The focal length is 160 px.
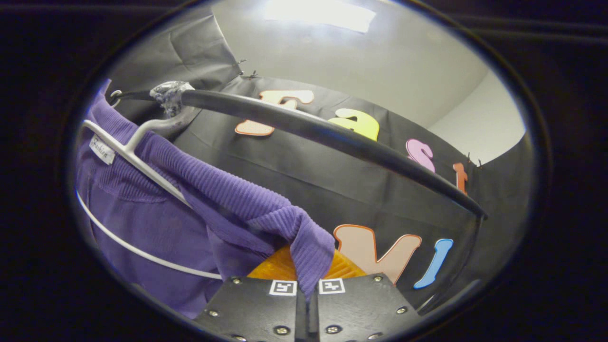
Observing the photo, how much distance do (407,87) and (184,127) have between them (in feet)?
5.258

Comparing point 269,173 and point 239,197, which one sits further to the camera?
point 269,173

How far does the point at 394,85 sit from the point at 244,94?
1.198 metres

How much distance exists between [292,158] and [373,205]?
310 mm

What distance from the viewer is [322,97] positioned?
2.214 feet

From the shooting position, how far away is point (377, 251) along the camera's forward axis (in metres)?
0.360

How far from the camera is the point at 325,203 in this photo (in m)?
0.428

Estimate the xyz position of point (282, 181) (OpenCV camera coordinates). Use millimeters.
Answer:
(-67, 24, 458)

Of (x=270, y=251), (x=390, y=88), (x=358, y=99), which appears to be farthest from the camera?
(x=390, y=88)

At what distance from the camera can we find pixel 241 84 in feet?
2.300

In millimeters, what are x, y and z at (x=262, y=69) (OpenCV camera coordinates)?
(-339, -972, 916)

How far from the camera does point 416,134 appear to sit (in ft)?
2.107

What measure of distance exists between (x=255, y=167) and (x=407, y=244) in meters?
0.591

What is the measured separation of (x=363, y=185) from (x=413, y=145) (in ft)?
1.399

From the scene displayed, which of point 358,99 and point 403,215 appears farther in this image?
point 358,99

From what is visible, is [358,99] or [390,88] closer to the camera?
[358,99]

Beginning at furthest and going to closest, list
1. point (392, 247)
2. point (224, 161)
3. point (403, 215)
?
point (224, 161) → point (403, 215) → point (392, 247)

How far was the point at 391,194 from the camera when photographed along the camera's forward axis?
17.97 inches

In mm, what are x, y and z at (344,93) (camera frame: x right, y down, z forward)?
(222, -515, 723)

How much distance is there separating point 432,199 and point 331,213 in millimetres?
471

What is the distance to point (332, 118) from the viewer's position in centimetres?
59.8

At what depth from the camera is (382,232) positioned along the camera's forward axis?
0.392 metres

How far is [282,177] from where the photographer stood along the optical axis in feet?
1.522
